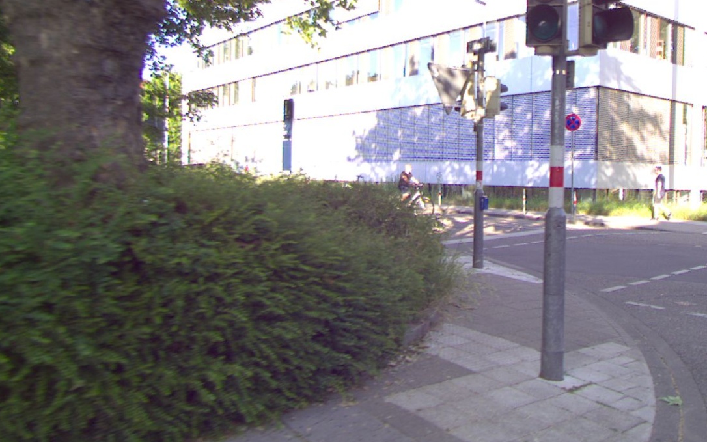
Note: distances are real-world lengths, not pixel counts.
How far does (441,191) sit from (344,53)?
1871cm

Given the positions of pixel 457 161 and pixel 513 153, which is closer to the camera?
pixel 513 153

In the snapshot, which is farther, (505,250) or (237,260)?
(505,250)

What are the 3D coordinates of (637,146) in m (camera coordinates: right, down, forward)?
(12.93, -3.22, 28.13)

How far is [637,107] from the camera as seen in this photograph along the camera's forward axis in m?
28.0

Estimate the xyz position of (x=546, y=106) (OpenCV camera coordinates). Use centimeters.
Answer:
(889, -506, 2868)

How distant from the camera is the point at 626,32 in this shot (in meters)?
4.26

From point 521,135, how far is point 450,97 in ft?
70.3

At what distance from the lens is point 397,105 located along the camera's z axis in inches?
1492

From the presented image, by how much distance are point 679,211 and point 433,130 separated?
1628 centimetres

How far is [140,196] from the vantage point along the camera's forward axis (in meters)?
3.56

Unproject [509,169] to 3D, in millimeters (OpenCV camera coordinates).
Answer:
(7574, -2387, 30561)

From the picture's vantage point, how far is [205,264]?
343cm

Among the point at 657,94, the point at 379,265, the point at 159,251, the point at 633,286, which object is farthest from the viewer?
the point at 657,94

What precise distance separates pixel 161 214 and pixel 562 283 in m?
6.56

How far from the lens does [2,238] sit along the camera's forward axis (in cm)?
310

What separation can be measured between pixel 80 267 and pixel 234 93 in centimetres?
5568

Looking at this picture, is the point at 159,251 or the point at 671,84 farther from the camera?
the point at 671,84

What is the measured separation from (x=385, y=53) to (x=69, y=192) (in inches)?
1447

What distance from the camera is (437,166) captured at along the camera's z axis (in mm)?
34903

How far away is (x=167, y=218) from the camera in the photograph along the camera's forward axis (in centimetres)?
355

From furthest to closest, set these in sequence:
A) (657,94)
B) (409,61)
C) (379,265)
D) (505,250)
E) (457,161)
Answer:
(409,61) → (457,161) → (657,94) → (505,250) → (379,265)

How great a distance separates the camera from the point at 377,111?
39.5 m
